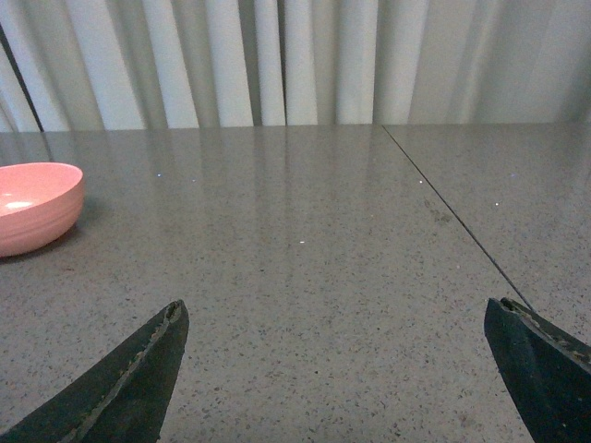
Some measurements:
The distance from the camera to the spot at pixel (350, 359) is 9.3 in.
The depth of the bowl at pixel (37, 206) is 12.1 in.
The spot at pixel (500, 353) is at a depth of 3.7 in.
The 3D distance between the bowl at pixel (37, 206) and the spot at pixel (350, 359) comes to 11.1 in.
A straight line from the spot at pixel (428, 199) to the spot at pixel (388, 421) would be 11.5 in long.
